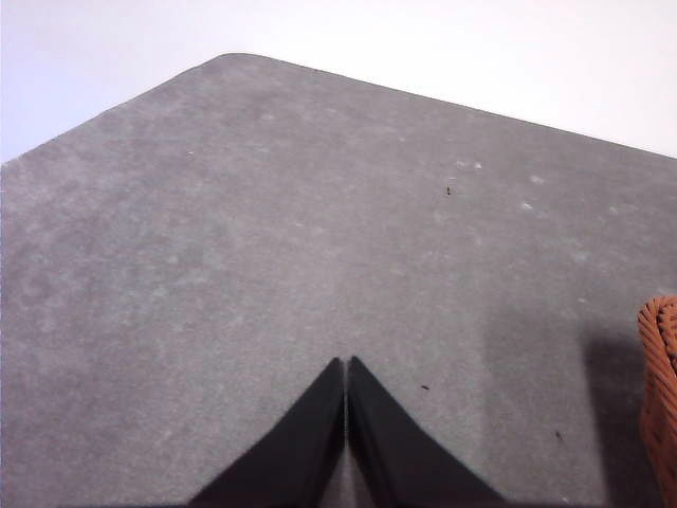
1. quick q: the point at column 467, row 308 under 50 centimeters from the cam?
yes
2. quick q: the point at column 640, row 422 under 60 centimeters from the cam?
yes
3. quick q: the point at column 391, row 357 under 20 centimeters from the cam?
no
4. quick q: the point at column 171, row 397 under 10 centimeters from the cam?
no
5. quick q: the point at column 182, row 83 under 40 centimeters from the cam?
no
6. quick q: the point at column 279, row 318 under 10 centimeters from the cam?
no
